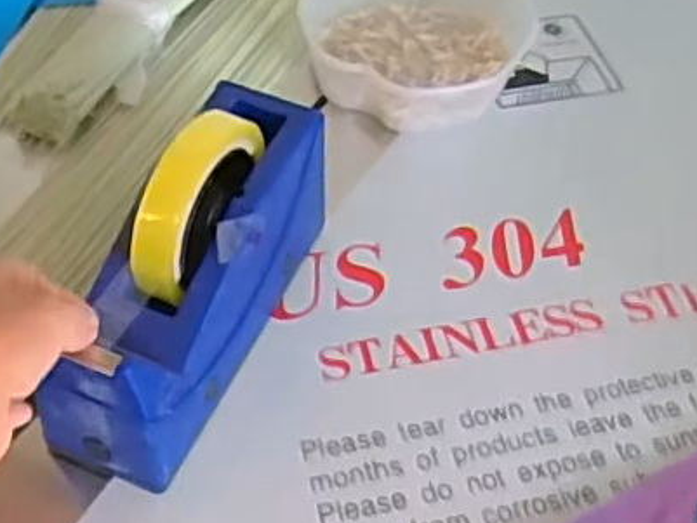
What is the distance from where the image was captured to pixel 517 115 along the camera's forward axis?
0.679 m

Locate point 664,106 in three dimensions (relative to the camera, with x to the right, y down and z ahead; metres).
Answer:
(0.220, -0.108, 0.702)

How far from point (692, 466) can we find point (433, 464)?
0.135m

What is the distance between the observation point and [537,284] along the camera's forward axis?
59.6 cm

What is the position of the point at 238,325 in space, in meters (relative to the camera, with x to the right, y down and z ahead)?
(-0.058, 0.034, 0.520)

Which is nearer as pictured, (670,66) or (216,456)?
(216,456)

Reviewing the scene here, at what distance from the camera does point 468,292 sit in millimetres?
588

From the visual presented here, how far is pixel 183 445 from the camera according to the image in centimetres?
48.8

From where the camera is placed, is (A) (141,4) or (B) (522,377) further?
(A) (141,4)

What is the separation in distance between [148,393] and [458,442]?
172 mm

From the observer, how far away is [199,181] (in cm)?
47.1

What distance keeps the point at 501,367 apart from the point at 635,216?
0.155 metres

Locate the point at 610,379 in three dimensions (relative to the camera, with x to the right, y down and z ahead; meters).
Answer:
(0.146, 0.066, 0.555)

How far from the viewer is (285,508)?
1.620ft

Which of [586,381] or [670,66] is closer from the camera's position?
[586,381]

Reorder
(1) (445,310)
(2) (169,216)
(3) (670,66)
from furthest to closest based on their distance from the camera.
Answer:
1. (3) (670,66)
2. (1) (445,310)
3. (2) (169,216)

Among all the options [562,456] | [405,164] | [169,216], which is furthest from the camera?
[405,164]

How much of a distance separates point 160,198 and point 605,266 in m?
0.285

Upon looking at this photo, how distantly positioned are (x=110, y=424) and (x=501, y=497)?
0.200 metres

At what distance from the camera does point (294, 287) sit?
58.3 cm

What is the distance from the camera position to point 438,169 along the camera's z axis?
0.643m

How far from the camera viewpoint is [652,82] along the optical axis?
2.352 ft

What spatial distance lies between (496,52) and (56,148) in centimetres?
30.8
